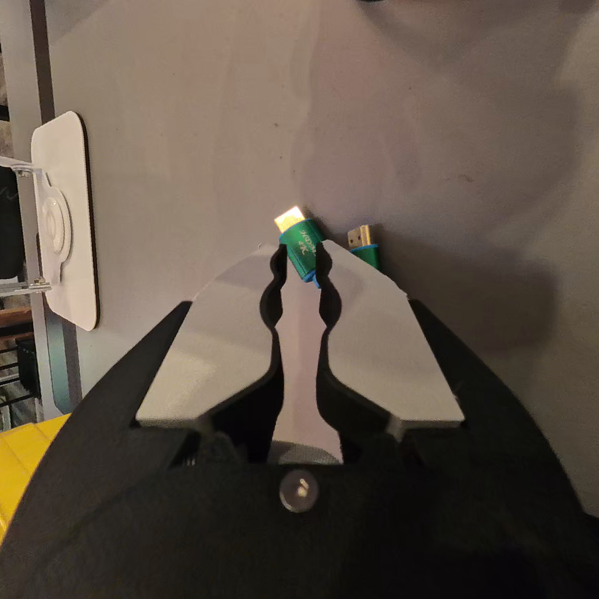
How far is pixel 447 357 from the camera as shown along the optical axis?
3.04 inches

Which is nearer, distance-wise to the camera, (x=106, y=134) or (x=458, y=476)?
(x=458, y=476)

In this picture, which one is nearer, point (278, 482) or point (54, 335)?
point (278, 482)

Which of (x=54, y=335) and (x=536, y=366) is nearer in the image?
(x=536, y=366)

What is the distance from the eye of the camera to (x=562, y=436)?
0.111m

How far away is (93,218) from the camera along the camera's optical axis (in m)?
0.311

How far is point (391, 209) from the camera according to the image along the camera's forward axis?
0.131 metres

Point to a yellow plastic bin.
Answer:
(4, 473)

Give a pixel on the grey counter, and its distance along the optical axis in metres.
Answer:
(211,80), 0.181 metres

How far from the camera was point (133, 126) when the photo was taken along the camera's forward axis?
24.1 cm

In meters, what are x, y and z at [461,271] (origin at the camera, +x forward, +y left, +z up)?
(0.119, -0.062, 0.011)

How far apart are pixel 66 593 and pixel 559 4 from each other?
0.567 feet

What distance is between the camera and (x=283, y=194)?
0.164 meters

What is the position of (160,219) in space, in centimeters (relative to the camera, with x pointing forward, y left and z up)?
(23.8, 10.7, 6.3)

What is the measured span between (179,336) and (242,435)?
2.9 cm

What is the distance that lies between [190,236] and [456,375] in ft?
0.640

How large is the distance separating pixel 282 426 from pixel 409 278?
0.390 feet

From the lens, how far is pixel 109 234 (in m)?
0.295

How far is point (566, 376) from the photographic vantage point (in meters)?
0.107
